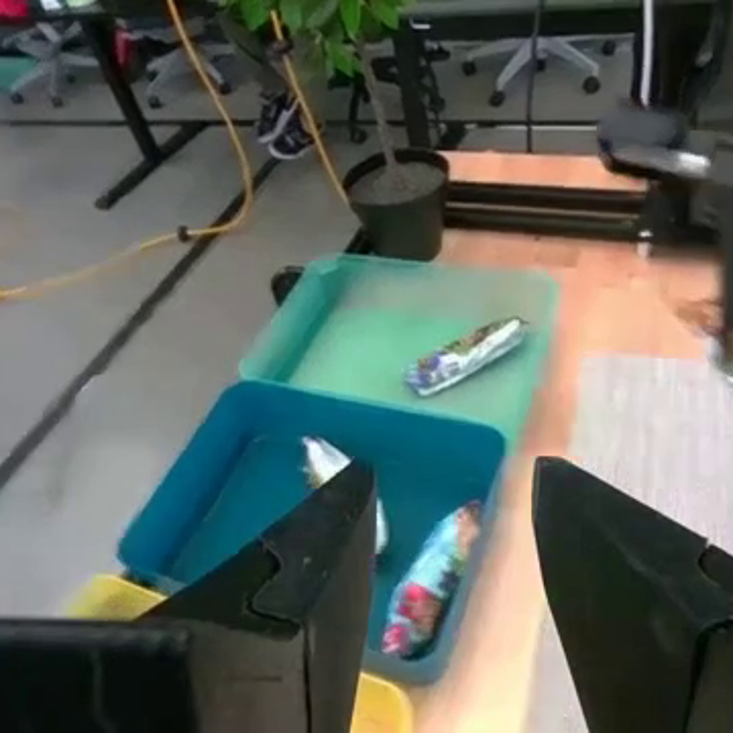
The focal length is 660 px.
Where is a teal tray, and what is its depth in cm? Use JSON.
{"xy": [375, 312], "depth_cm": 72.1}
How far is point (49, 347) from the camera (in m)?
2.28
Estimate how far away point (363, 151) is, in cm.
285.6
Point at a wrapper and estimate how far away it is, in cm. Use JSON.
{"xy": [424, 591], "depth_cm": 46.2}
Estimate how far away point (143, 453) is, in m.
1.85
